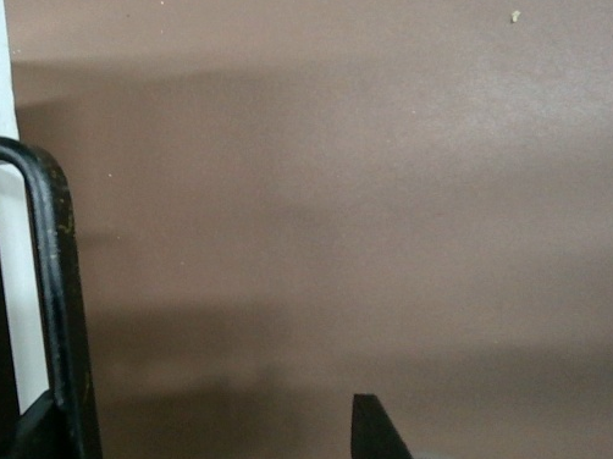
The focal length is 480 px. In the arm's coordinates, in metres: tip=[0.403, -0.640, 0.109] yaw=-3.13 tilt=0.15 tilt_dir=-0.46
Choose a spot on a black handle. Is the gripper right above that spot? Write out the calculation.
Black handle: at (49, 311)
Where the gripper would land: (253, 342)
Error right in the picture ≈ -0.039 m
Error up in the picture ≈ 0.043 m
Picture right, in the arm's axes = (cos(yaw), sin(yaw)) = (cos(-3.13), sin(-3.13)) = (-1.000, -0.012)
Picture up, in the arm's axes = (-sin(yaw), cos(yaw)) = (0.012, -1.000)
Move = error right * picture right + error up * picture up = -0.039 * (-1.000, -0.012) + 0.043 * (0.012, -1.000) = (0.040, -0.043) m
Target = tip + move = (0.403, -0.640) + (0.040, -0.043) = (0.443, -0.683) m
Distance to move = sqrt(0.040^2 + (-0.043)^2) = 0.059 m
Lined up (within 0.02 m)? 0.059 >= 0.02, so no
